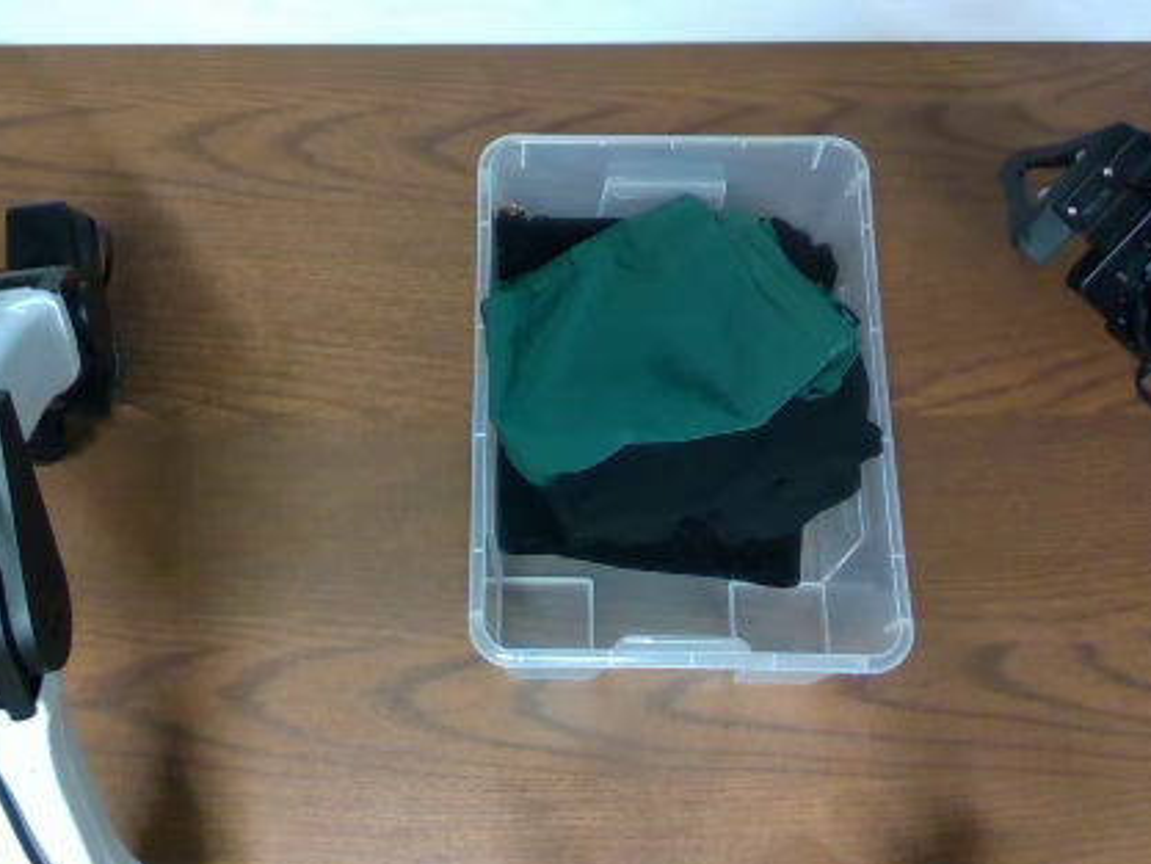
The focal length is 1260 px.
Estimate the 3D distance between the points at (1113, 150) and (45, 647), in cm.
51.1
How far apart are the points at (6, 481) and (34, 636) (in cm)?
6.7
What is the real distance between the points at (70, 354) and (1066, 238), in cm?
51.7
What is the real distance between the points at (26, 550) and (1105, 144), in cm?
50.1
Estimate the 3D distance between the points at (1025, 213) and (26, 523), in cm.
47.1
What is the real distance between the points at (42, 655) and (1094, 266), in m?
0.486
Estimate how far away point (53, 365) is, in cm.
69.6
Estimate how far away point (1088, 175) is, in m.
0.548
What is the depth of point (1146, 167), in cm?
54.6
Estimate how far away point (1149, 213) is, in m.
0.537
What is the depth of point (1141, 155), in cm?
54.2
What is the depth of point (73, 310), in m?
0.737
